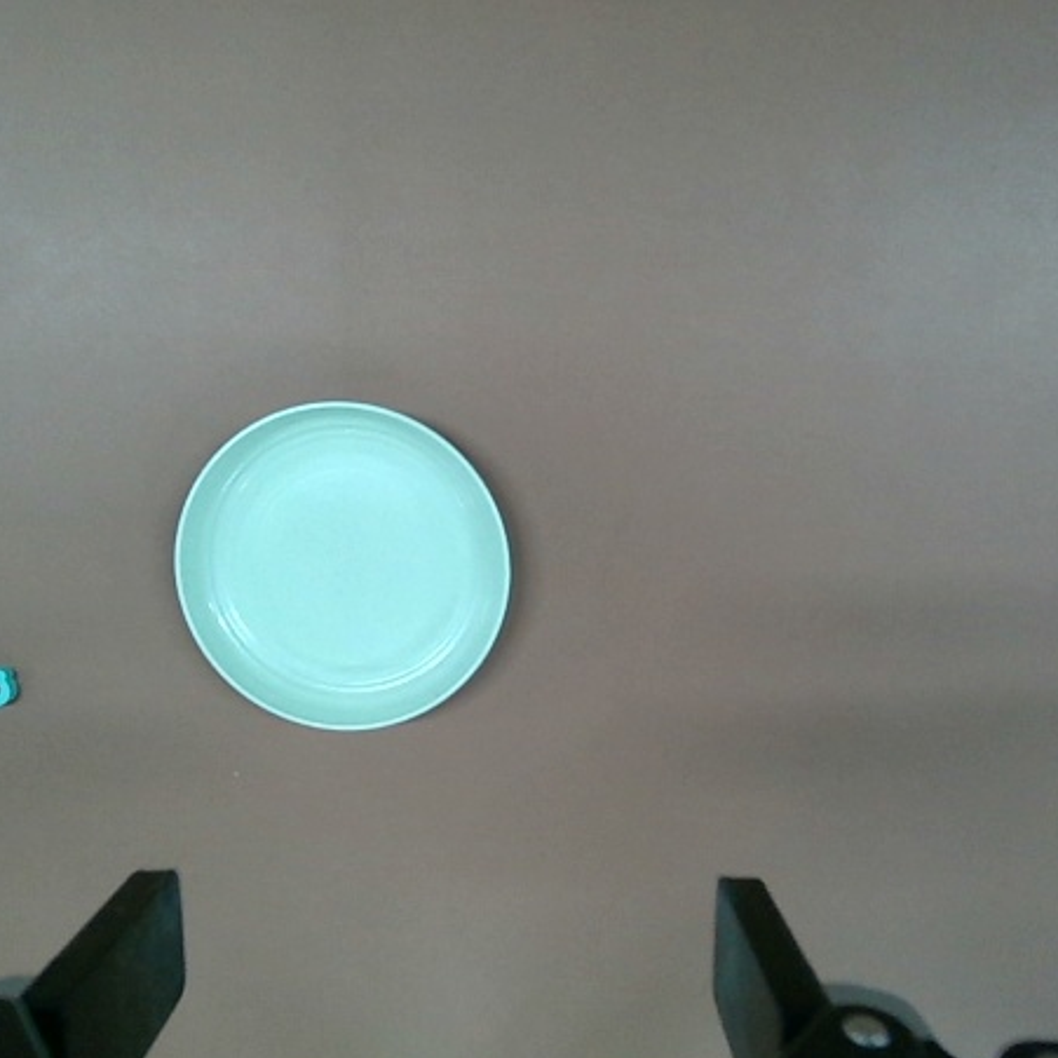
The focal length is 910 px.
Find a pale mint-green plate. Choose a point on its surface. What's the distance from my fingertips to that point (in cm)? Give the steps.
Where the fingertips would meet: pixel (457, 897), depth ≈ 16.4 cm
Pale mint-green plate: pixel (341, 561), depth ≈ 55.7 cm
Ahead = object depth - fingertip depth = 55.7 - 16.4 = 39.3 cm
Right of the fingertips ≈ -9.7 cm
Down from the fingertips ≈ -6.3 cm
Straight-line distance = sqrt(ahead^2 + right^2 + down^2) = sqrt(39.3^2 + (-9.7)^2 + (-6.3)^2) = 41.0 cm
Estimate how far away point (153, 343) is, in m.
0.54
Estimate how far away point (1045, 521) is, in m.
0.55
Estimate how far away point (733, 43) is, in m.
0.50
